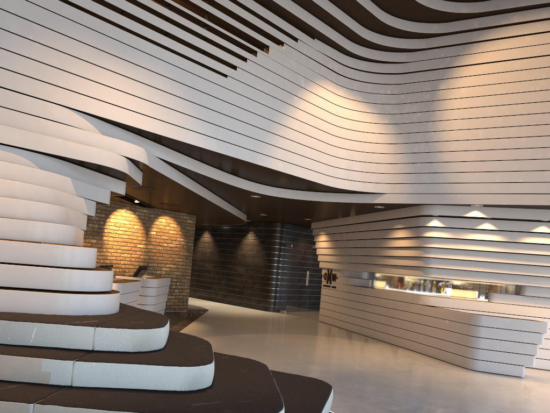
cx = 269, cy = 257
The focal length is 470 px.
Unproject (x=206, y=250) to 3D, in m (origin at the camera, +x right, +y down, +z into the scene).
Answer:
(-2.17, -0.24, 16.32)

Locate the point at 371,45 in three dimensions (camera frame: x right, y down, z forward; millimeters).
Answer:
(1803, -3724, 8335)

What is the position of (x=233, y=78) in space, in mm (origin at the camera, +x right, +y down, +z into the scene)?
(-498, -2504, 6631)

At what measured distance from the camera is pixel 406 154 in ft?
27.5

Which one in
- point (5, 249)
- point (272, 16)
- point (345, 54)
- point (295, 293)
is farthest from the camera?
point (295, 293)

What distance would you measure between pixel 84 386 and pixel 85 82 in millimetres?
3504

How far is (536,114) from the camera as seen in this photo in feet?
24.3

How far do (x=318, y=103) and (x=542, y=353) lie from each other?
19.2ft

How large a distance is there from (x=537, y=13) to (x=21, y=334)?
8372mm

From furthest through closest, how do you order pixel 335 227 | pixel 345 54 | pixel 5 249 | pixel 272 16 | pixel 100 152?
pixel 335 227
pixel 345 54
pixel 272 16
pixel 100 152
pixel 5 249

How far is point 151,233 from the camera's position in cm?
1153

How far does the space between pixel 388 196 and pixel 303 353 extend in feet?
10.4

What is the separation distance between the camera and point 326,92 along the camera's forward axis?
26.7 ft

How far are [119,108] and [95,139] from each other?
48 centimetres

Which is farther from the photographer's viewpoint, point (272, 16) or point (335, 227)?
point (335, 227)

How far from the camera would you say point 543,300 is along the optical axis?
8357mm

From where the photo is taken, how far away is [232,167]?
7438 mm

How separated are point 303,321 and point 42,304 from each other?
933 centimetres

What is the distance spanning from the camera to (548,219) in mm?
7681

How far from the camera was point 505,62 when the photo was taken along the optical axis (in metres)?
7.67

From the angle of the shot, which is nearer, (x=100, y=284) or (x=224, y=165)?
(x=100, y=284)

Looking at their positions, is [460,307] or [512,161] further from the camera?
[460,307]

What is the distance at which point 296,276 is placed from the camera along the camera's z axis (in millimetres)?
14006
